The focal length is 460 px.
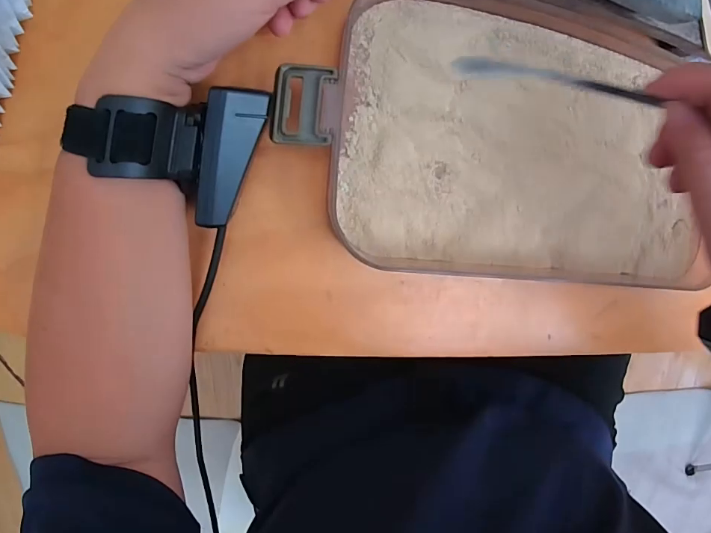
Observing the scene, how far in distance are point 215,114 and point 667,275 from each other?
313mm

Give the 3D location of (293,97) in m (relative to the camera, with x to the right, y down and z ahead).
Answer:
(-0.031, -0.082, 0.212)

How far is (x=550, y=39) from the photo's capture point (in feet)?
0.808

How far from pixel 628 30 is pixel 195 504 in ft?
1.531

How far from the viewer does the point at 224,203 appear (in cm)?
22.0

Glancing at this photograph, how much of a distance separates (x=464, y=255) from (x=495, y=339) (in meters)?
0.067

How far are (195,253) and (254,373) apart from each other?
0.194 metres

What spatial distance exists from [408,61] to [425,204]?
84mm

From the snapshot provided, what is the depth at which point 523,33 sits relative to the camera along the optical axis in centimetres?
24.4

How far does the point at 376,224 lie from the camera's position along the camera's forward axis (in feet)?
0.840

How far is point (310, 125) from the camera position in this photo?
0.710ft

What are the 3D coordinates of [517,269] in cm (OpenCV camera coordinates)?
(9.8, 0.1, 26.8)

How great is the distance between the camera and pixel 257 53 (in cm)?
23.8

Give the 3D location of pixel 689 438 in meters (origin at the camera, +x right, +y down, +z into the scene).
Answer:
(1.088, 0.547, 1.139)

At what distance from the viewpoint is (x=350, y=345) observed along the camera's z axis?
0.278 metres

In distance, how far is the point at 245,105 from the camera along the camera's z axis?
0.674ft

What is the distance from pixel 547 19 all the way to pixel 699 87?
13.8cm

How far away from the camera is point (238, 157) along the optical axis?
8.46 inches
